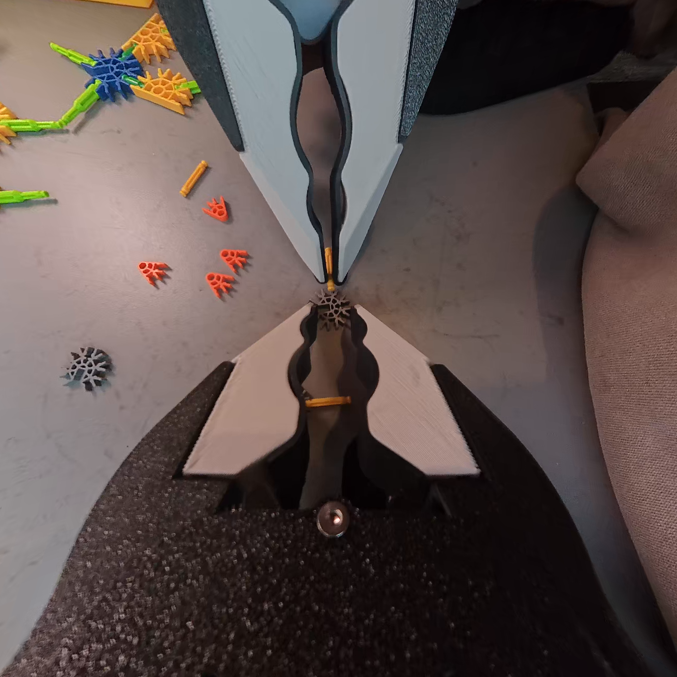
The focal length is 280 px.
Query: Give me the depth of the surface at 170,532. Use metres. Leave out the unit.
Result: 0.054
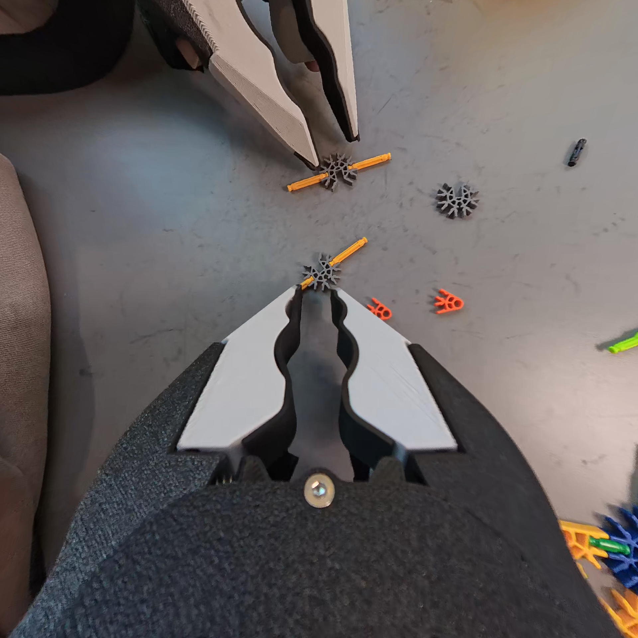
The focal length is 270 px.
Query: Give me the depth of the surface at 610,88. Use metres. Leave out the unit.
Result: 0.149
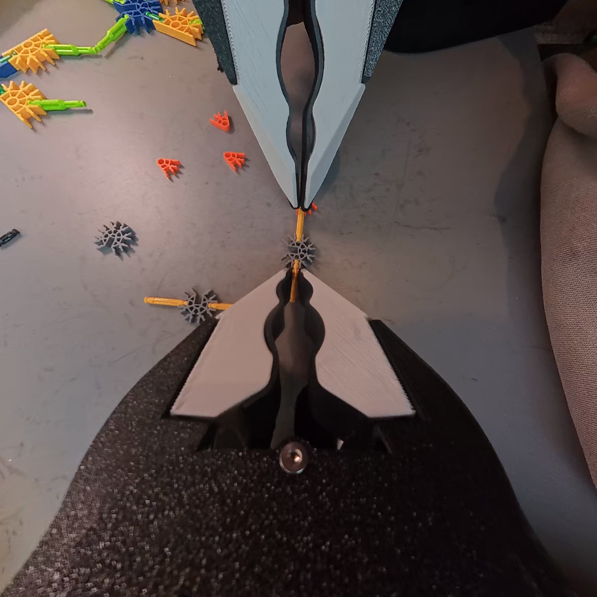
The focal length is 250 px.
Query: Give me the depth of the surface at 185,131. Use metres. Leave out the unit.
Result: 0.179
